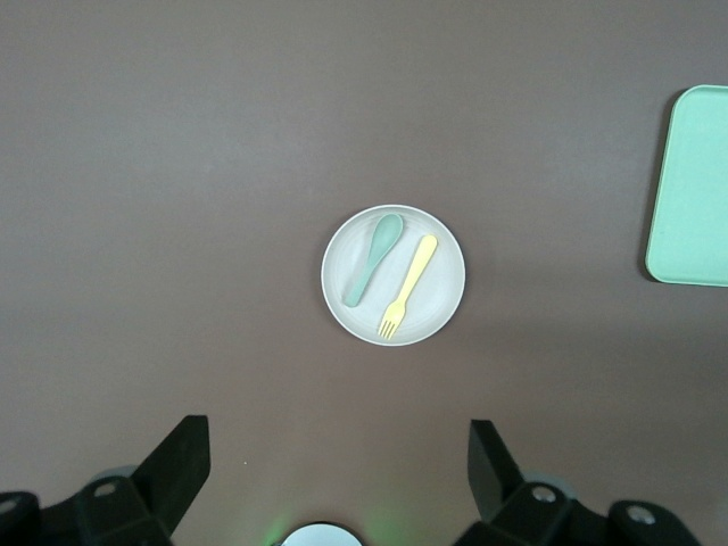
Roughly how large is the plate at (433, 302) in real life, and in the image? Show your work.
Real size ≈ 20.2 cm
Edges: (321, 275), (464, 275)
Apparent size = 464 - 321 = 143 px
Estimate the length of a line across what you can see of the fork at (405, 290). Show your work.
Real size ≈ 16.3 cm
Edges: (382, 337), (433, 235)
Apparent size = √((433 - 382)² + (337 - 235)²) = 114 px
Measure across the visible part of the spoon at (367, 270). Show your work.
Real size ≈ 14.5 cm
Edges: (350, 306), (396, 214)
Apparent size = √((396 - 350)² + (306 - 214)²) = 103 px
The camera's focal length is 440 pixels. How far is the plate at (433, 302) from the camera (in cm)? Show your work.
Distance from the camera = focal length · real size / apparent size = 440 · 20.2 / 143 = 62.2 cm
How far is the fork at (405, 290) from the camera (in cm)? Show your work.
Distance from the camera = focal length · real size / apparent size = 440 · 16.3 / 114 = 62.9 cm
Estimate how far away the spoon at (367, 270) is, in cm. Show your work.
Distance from the camera = focal length · real size / apparent size = 440 · 14.5 / 103 = 61.9 cm
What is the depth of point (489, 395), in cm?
66.4
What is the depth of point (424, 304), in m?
0.635
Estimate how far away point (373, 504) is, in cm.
69.7
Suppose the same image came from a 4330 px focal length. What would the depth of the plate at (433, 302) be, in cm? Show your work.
Distance from the camera = focal length · real size / apparent size = 4330 · 20.2 / 143 = 611.7 cm
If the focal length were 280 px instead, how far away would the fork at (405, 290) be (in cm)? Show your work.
Distance from the camera = focal length · real size / apparent size = 280 · 16.3 / 114 = 40.0 cm
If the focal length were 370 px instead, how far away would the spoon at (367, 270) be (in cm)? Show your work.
Distance from the camera = focal length · real size / apparent size = 370 · 14.5 / 103 = 52.1 cm
